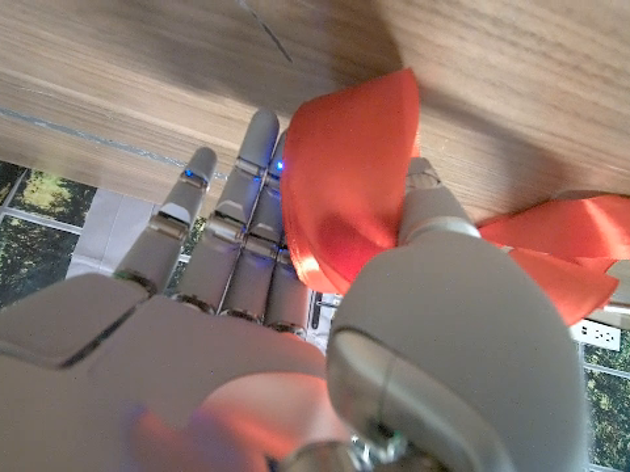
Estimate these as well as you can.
Question: How far away from the viewer does the point at (x=5, y=172) sit, in centimetres?
Answer: about 46 cm

Question: is the point at (x=63, y=193) further away than 76 cm from cam
Reply YES or NO.
Answer: NO

Question: For the log: distance between the point at (x=63, y=193) and the point at (x=605, y=334), in centimetres?
Answer: about 113 cm

Question: Need to know how much deeper the point at (x=74, y=58) is than the point at (x=481, y=24). In centimetres, please.
Answer: about 5 cm

Question: depth from camera for the point at (x=542, y=151)
In centimetres, please.
Answer: about 18 cm

